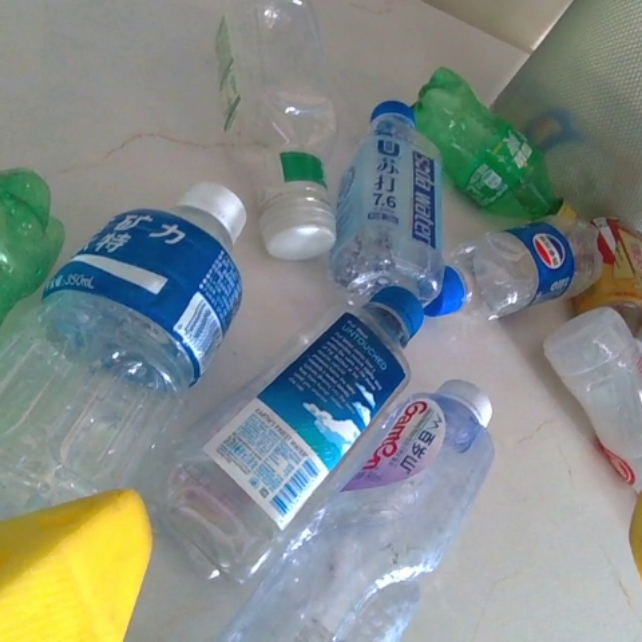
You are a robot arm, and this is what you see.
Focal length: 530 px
Moving a pointer rightward across the image, is the green bottle at (7, 240) reached after the blue-labelled bottle at (389, 193)? Return JSON. Answer: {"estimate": "no"}
If you were aiming the camera, would you swing it left or right to put the green bottle at (7, 240) dead centre? Return JSON. Answer: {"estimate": "left"}
If the camera focused exactly on the green bottle at (7, 240), would the blue-labelled bottle at (389, 193) be blurred because it lies behind the focus or in front of the focus? Return JSON. Answer: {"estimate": "behind the focus"}
If the green bottle at (7, 240) were perfectly sharp in this shot, would any blur on the blue-labelled bottle at (389, 193) come from it being in front of the focus or behind the focus? Return JSON. Answer: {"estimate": "behind the focus"}
